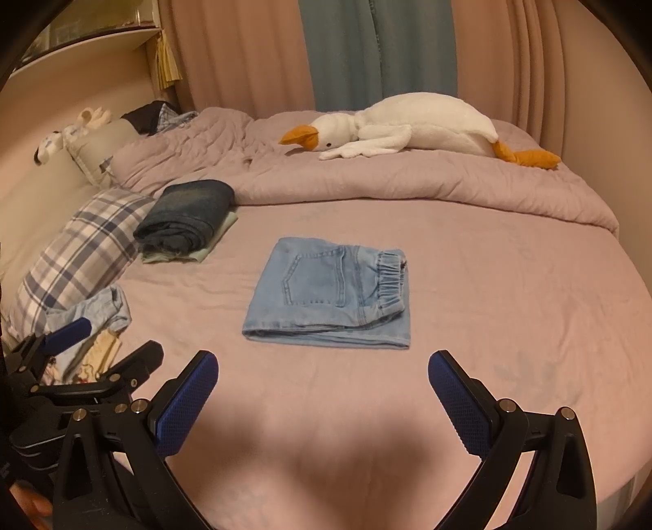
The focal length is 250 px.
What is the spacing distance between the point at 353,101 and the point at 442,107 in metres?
0.670

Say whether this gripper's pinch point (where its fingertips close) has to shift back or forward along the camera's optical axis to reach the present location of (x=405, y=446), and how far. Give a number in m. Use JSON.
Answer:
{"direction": "forward", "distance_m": 0.088}

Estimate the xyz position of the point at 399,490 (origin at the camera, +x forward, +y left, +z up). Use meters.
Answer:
(0.183, -0.074, -0.214)

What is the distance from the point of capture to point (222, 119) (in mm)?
980

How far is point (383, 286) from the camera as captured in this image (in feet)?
1.069

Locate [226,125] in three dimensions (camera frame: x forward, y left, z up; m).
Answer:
(0.966, 0.476, 0.735)

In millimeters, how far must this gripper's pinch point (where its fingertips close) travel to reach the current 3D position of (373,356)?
194

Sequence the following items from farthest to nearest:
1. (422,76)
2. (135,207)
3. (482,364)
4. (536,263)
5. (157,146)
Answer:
(422,76), (157,146), (135,207), (536,263), (482,364)

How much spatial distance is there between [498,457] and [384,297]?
0.276 metres

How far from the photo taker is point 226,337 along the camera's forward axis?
35.2 centimetres

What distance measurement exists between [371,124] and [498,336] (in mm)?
698

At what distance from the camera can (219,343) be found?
345 millimetres

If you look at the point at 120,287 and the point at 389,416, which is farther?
the point at 120,287

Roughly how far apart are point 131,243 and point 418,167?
0.793m

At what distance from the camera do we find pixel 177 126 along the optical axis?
883 mm

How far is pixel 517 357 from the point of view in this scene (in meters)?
0.257

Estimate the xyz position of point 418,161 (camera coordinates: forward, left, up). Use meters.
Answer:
(0.544, -0.227, 0.293)

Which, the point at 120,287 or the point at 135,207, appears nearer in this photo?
the point at 120,287

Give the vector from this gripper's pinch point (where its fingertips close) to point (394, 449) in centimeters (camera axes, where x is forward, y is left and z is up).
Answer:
(8.8, -7.1, -14.4)

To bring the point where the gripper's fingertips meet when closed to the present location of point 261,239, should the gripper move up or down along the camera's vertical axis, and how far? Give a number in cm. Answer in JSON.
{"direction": "up", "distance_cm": 12.3}

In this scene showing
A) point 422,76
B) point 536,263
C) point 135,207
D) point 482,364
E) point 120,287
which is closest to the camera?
point 482,364

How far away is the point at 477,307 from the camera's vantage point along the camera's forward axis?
0.326m

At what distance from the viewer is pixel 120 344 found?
35.9 cm

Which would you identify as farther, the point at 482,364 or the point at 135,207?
the point at 135,207

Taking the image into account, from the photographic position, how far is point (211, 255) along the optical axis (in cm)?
51.2

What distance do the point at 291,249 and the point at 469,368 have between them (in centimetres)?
32.2

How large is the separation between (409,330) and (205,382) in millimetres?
274
